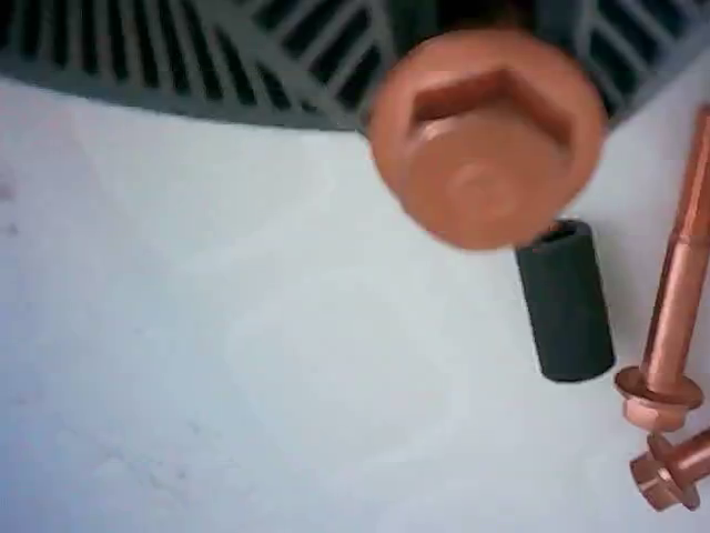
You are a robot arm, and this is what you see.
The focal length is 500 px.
Report the depth value at the spot at pixel (151, 430). Round it. Use a full sentence.
The z-distance from the camera to the spot at pixel (151, 430) is 9 inches.
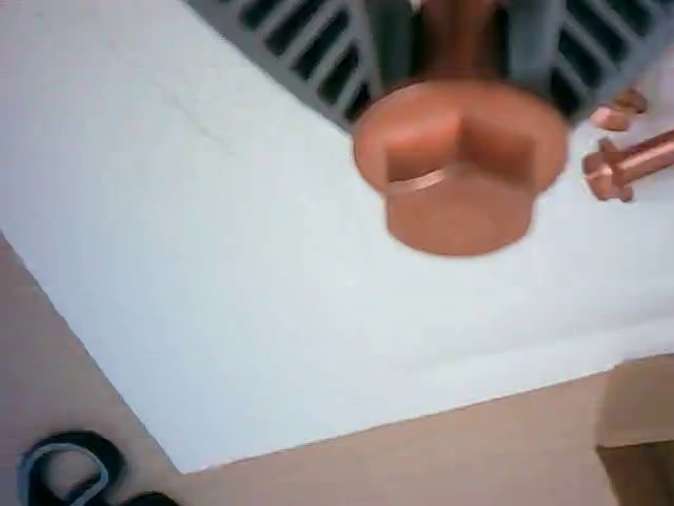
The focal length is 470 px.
Report the depth value at the spot at pixel (475, 465). Round it. Use a full sentence.
The z-distance from the camera to the spot at pixel (475, 465) is 10 inches.
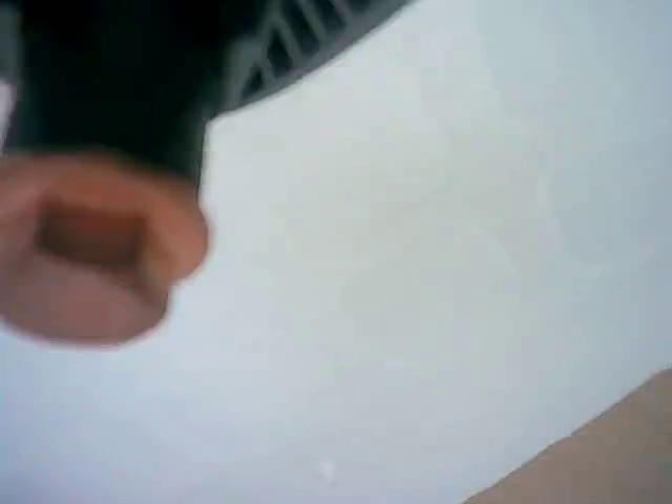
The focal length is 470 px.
Report the depth value at the spot at pixel (412, 468). Round it. Use a full sentence.
The z-distance from the camera to the spot at pixel (412, 468) is 8 inches.
